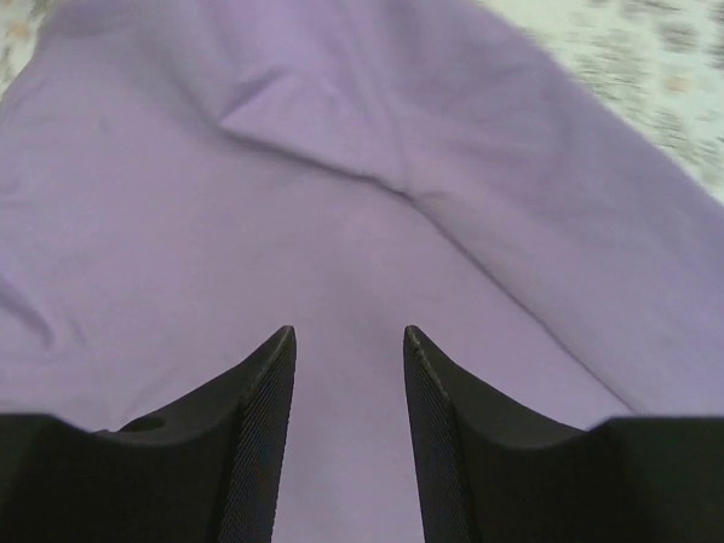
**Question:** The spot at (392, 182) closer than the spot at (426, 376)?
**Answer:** No.

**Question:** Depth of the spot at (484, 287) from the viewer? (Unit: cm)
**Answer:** Approximately 27 centimeters.

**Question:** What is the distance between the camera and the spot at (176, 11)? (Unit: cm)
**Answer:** Approximately 30 centimeters.

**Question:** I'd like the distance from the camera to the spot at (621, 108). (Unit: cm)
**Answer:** Approximately 27 centimeters.

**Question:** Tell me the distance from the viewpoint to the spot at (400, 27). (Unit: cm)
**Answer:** Approximately 28 centimeters.

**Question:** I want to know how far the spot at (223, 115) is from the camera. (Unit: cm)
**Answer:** Approximately 29 centimeters.

